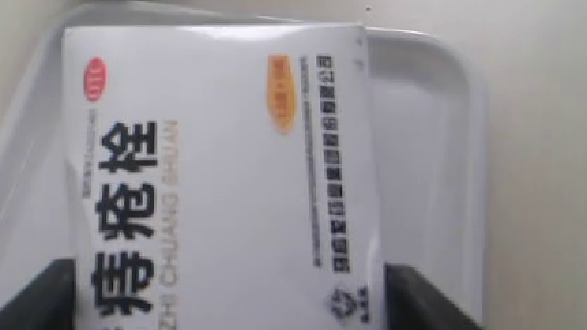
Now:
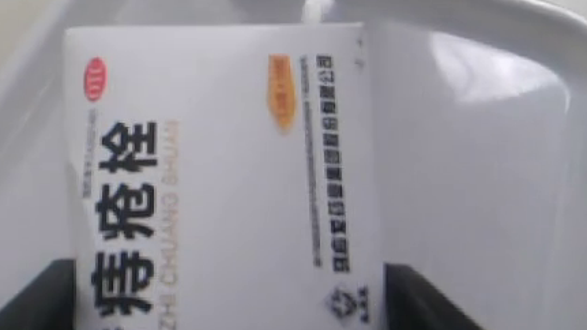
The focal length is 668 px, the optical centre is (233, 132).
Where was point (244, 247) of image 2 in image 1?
moved
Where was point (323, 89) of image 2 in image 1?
moved
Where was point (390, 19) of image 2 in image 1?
hidden
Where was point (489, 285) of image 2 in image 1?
hidden
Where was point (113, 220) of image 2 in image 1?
moved
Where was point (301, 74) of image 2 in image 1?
moved
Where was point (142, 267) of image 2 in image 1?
moved
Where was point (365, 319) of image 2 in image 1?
moved
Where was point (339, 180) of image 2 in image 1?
moved
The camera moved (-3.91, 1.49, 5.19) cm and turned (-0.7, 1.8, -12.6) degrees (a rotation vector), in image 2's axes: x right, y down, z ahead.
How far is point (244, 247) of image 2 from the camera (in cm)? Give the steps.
In image 1: it moved, so can't triangulate
Depth ≈ 10.1 cm
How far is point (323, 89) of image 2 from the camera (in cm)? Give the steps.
In image 1: it moved, so can't triangulate
Depth ≈ 11.1 cm
